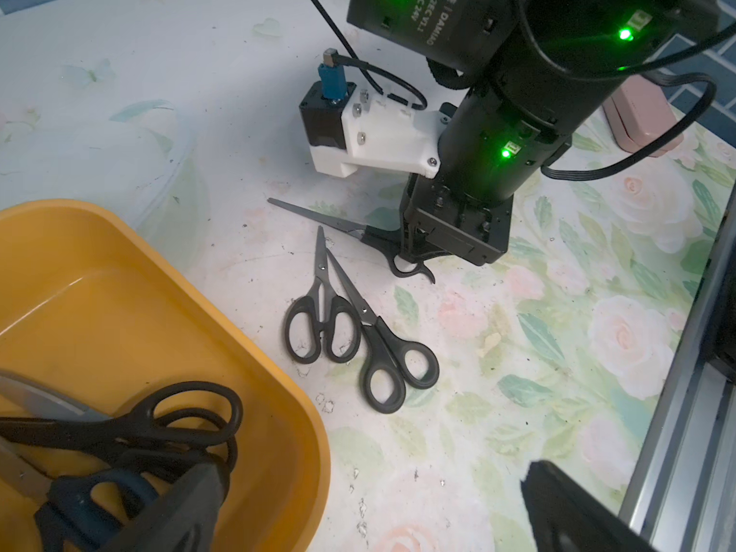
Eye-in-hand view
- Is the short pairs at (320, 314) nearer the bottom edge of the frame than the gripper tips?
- No.
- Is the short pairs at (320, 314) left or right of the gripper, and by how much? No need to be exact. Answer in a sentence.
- The lateral move that lines the hand up with the short pairs at (320, 314) is 4 cm left.
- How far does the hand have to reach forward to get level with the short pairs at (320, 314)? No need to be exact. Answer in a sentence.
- Moving straight along its axis, the tool tip reaches the level of the short pairs at (320, 314) after 16 cm.
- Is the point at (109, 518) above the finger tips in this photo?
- No.
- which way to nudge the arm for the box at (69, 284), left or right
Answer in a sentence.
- For alignment with the box at (69, 284), the direction of travel is left.
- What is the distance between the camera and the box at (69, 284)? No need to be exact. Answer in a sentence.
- From the viewpoint of this photo, the box at (69, 284) is 23 cm away.
